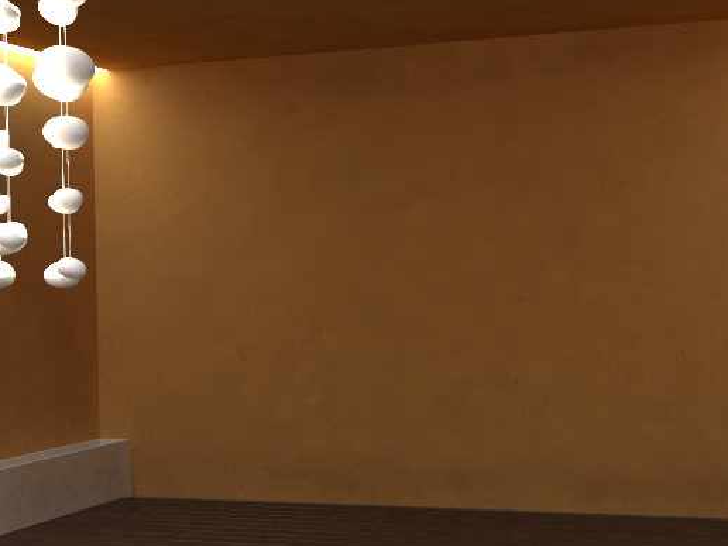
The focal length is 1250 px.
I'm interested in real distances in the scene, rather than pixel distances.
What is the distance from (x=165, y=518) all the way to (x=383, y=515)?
137 centimetres

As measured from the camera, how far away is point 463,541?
22.8ft

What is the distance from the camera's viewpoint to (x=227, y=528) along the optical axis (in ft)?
24.8

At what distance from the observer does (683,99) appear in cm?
749

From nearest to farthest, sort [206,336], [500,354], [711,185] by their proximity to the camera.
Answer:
[711,185]
[500,354]
[206,336]

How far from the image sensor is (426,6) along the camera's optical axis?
6.98m

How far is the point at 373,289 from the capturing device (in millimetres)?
8241

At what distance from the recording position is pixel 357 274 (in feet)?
27.2

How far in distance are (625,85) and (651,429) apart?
2.12 metres

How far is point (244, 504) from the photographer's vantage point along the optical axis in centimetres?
836

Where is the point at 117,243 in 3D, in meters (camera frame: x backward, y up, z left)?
(-8.95, 0.21, 1.73)

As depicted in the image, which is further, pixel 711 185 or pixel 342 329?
pixel 342 329

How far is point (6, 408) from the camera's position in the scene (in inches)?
317

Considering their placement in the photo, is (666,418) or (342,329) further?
(342,329)

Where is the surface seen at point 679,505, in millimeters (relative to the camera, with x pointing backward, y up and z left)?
(-7500, -1418, -1920)

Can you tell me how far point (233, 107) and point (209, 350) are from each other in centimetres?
167

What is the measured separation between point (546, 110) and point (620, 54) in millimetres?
568

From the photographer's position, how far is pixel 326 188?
8361 mm

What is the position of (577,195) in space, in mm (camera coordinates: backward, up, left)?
(-7730, 484, -1333)

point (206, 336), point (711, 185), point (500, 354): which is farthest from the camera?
point (206, 336)

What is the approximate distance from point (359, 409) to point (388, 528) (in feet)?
3.59

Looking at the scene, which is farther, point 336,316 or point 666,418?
point 336,316

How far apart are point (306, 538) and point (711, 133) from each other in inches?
133
